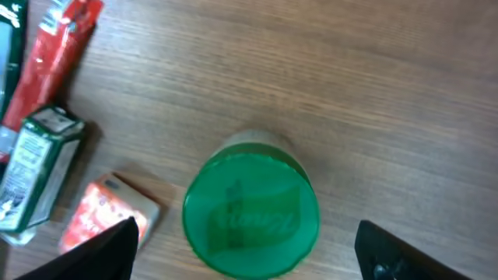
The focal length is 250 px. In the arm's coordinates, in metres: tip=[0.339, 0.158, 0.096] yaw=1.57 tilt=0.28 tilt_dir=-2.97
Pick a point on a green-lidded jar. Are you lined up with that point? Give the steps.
Green-lidded jar: pixel (250, 214)
Going straight down, the gripper lands at: (248, 212)
Error right in the image ≈ 0.001 m
Error up in the image ≈ -0.001 m
Image right, in the arm's axes = (cos(yaw), sin(yaw)) = (cos(1.57), sin(1.57)) = (0.001, 1.000)
Image up, in the arm's axes = (-sin(yaw), cos(yaw)) = (-1.000, 0.001)
Move = error right * image right + error up * image up = 0.001 * (0.001, 1.000) + (-0.001) * (-1.000, 0.001) = (0.001, 0.001) m
Target = tip + move = (0.339, 0.158) + (0.001, 0.001) = (0.340, 0.159) m
Length of the move = sqrt(0.001^2 + 0.001^2) = 0.001 m
Lined up (within 0.02 m)? 0.001 < 0.02, so yes
